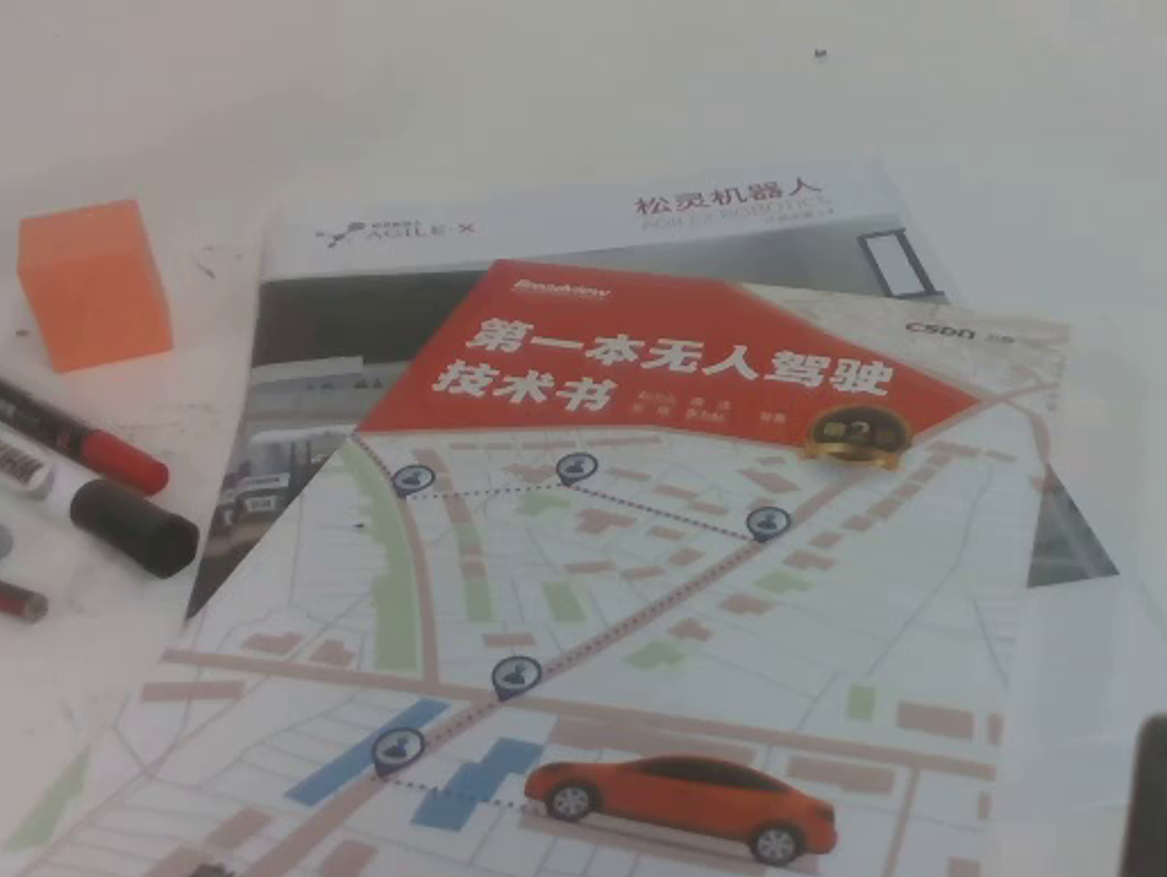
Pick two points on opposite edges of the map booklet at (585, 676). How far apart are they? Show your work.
Actual size ≈ 17.5 cm
Opposite edges: (192, 622), (1002, 735)
Apparent size = √((1002 - 192)² + (735 - 622)²) = 818 px
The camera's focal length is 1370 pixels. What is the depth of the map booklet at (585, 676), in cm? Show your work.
Depth = focal length · actual size / apparent size = 1370 · 17.5 / 818 = 29.3 cm
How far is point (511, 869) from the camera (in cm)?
24.8
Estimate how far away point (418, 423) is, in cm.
35.8
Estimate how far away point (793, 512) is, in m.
0.321
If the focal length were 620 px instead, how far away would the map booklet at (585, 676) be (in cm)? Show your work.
Depth = focal length · actual size / apparent size = 620 · 17.5 / 818 = 13.3 cm
